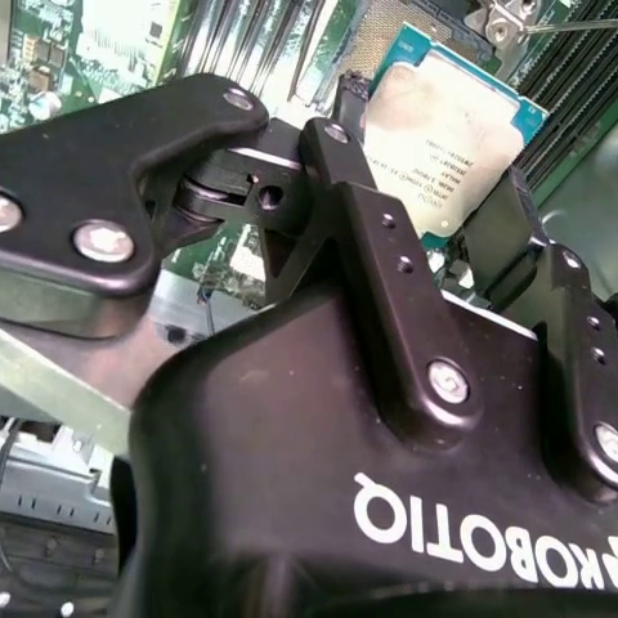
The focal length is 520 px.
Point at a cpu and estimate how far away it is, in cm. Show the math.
Position in the image: (456, 122)
Endpoints: (370, 101), (495, 184)
Size in pixels = sqrt((495 - 370)**2 + (184 - 101)**2) = 150 px
Actual size ~ 4.0 cm
Depth = focal length * actual size / size in pixels = 520 * 4.0 / 150 = 13.9 cm
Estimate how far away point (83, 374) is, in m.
0.059
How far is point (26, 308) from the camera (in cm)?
5.6
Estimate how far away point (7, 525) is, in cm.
27.3
